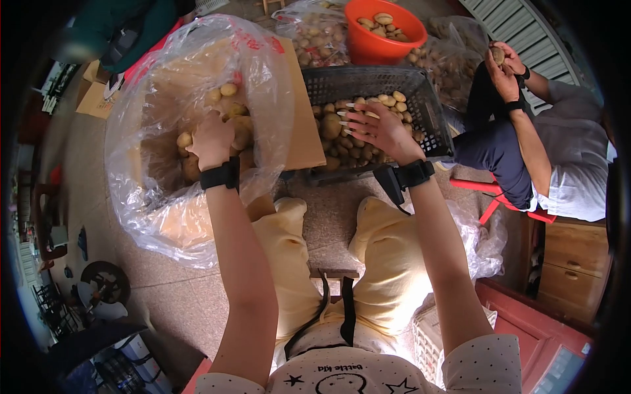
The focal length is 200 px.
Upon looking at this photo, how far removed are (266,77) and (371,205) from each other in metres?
0.461

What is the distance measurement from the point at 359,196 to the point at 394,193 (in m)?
0.485

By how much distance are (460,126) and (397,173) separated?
2.522 feet

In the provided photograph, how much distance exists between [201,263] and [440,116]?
0.811 m

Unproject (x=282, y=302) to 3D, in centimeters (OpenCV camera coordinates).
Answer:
(-5.7, 16.7, 32.8)

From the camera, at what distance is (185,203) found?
323 mm

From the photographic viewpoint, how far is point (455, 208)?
2.215 ft

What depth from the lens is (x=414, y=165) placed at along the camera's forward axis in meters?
0.280

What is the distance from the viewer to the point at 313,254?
0.800 metres

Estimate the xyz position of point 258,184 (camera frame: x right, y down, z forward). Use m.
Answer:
(-0.093, -0.039, 0.333)

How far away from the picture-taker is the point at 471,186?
822 mm

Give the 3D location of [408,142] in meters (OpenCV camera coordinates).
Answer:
(0.145, -0.101, 0.275)

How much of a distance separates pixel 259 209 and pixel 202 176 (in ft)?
0.515

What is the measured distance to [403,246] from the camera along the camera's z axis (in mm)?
327

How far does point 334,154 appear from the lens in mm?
735

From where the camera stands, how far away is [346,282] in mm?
542

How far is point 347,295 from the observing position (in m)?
0.482
